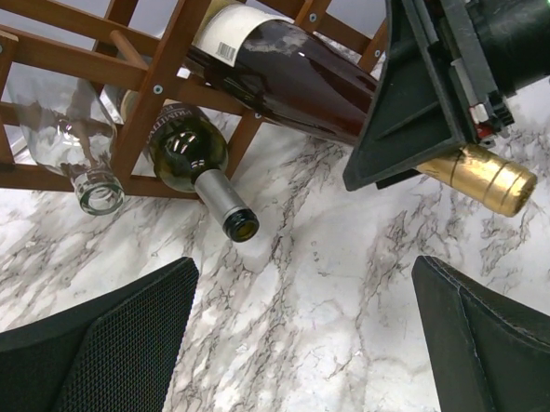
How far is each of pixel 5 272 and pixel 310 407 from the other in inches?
13.97

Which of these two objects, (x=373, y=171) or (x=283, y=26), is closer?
(x=373, y=171)

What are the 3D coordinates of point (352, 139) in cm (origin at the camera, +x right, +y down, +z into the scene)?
(5.4, -4.7, 27.8)

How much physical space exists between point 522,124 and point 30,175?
0.502 metres

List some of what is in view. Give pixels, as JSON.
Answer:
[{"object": "clear glass bottle", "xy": [65, 136]}]

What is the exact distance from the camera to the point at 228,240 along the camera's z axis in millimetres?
426

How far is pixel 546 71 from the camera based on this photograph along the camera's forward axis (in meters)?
0.198

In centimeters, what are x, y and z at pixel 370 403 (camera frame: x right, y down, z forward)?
(7.5, 15.4, 30.2)

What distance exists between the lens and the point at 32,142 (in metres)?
0.348

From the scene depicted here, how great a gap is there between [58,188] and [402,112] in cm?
29.0

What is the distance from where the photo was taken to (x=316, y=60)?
281mm

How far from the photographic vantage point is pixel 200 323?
374mm

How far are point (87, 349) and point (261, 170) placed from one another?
15.78 inches

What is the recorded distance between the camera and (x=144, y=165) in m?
0.400

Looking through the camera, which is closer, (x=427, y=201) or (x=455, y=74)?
(x=455, y=74)

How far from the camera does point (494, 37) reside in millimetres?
196

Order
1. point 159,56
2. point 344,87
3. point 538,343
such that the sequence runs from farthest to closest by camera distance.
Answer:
1. point 159,56
2. point 344,87
3. point 538,343

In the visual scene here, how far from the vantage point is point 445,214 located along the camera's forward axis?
15.44 inches
